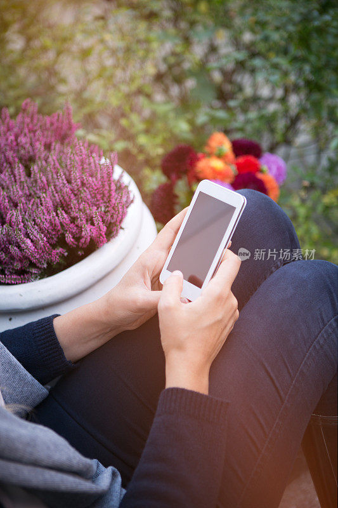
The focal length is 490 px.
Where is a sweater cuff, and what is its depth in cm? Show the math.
Pixel: (49, 350)
Endpoints: (42, 317), (55, 377)
Size in pixels = √((55 − 42)² + (377 − 317)²) = 61 px
Actual size ≈ 7.4 cm
Distance from the camera = focal length × actual size ÷ size in pixels = 490 × 7.4 ÷ 61 = 59.4 cm
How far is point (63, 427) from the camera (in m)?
0.586
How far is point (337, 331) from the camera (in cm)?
56.1
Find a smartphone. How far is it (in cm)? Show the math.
Pixel: (204, 235)
Endpoints: (181, 295), (224, 187)
Size in pixels = √((224 − 181)² + (295 − 187)²) = 116 px
Actual size ≈ 14.0 cm
Distance from the camera = focal length × actual size ÷ size in pixels = 490 × 14.0 ÷ 116 = 59.1 cm
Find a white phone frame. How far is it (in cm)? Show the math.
Pixel: (224, 242)
Endpoints: (182, 295), (226, 188)
Size in pixels = √((226 − 182)² + (295 − 188)²) = 116 px
Actual size ≈ 13.8 cm
Distance from the camera = focal length × actual size ÷ size in pixels = 490 × 13.8 ÷ 116 = 58.3 cm
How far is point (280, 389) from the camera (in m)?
0.528
